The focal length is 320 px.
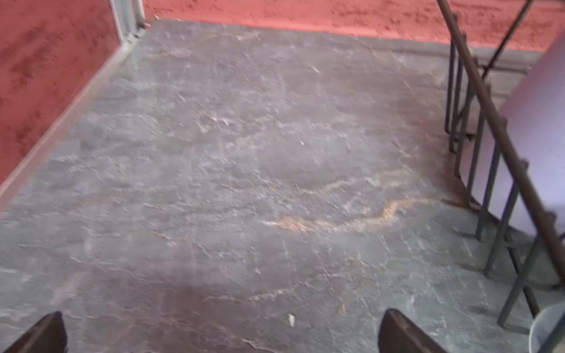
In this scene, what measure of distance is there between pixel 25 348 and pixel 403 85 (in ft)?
1.281

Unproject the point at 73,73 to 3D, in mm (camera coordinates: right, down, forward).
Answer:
(-274, -127, 365)

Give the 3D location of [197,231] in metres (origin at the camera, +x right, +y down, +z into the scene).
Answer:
(-0.066, 0.039, 0.236)

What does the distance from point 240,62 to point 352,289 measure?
27.2 cm

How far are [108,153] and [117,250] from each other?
3.82 inches

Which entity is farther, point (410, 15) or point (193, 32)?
point (410, 15)

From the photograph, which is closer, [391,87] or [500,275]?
[500,275]

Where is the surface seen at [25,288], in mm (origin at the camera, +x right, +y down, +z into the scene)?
(-173, 72, 192)

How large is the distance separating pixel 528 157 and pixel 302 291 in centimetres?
16.2

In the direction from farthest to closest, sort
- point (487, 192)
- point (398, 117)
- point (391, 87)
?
point (391, 87) → point (398, 117) → point (487, 192)

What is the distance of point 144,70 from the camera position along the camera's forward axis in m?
0.355

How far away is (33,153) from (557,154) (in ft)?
1.485

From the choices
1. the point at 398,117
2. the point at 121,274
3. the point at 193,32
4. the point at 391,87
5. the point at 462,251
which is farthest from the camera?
the point at 193,32

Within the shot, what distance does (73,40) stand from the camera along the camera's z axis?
353 mm

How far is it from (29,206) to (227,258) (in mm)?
167

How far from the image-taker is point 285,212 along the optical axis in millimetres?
256

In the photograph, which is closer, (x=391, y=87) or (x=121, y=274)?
(x=121, y=274)

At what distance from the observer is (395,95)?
1.204 feet

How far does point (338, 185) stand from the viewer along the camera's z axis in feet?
0.919

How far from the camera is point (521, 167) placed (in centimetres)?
14.8

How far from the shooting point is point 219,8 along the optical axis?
45.9 cm

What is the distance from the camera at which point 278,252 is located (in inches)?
9.24

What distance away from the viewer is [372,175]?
0.957 ft
